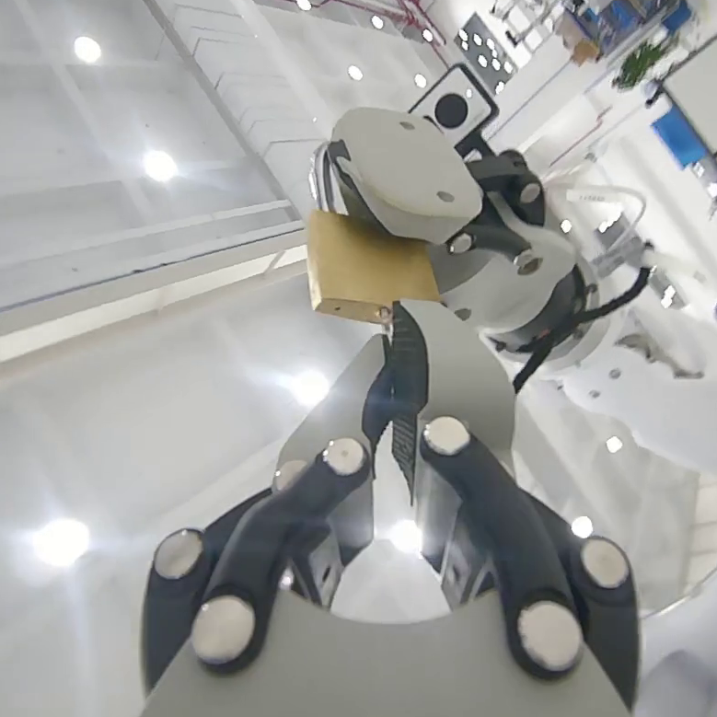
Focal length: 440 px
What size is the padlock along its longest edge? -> 1.7 inches
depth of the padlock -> 5.2 inches
